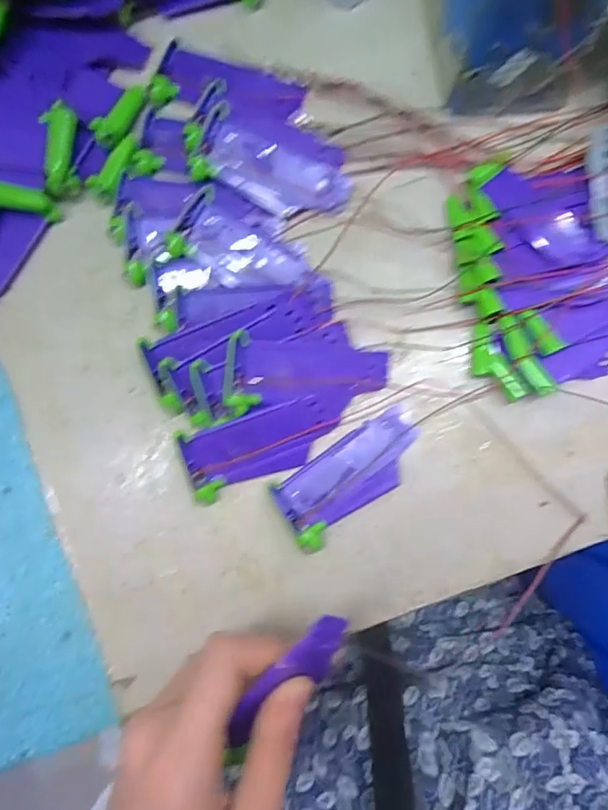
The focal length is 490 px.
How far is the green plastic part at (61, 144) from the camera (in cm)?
27.7
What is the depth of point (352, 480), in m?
0.265
